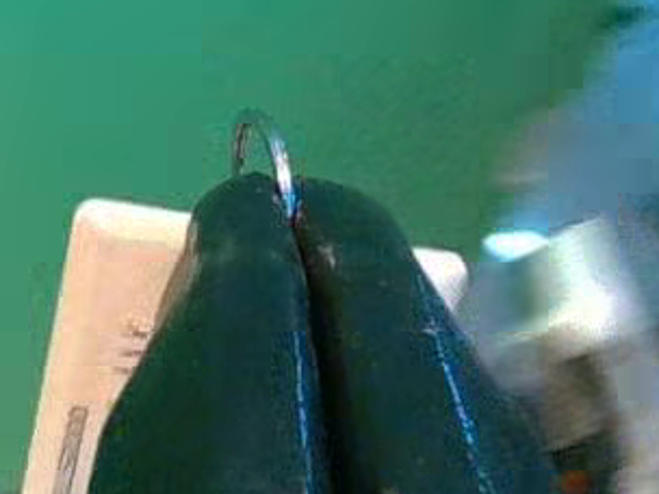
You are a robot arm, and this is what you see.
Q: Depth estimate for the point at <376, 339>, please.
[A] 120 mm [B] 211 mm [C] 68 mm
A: C
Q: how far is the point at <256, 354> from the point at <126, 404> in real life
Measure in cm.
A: 1.1 cm
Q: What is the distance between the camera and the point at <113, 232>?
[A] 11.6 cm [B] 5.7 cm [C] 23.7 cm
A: A
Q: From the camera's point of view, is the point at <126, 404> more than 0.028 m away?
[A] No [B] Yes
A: B
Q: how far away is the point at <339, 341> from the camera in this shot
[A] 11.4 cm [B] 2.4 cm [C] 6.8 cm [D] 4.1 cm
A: C
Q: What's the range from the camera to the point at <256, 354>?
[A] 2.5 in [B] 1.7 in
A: A
